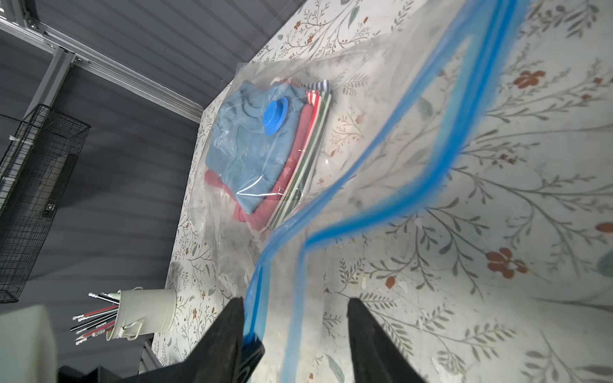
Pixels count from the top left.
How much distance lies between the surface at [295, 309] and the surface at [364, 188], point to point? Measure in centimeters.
15.8 cm
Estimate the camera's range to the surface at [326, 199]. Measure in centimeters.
26.6 cm
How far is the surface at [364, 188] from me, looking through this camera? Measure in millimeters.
234 mm
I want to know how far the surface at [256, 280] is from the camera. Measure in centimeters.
32.3 cm
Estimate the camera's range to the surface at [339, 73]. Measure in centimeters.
30.6 cm
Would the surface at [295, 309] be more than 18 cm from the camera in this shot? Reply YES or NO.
YES
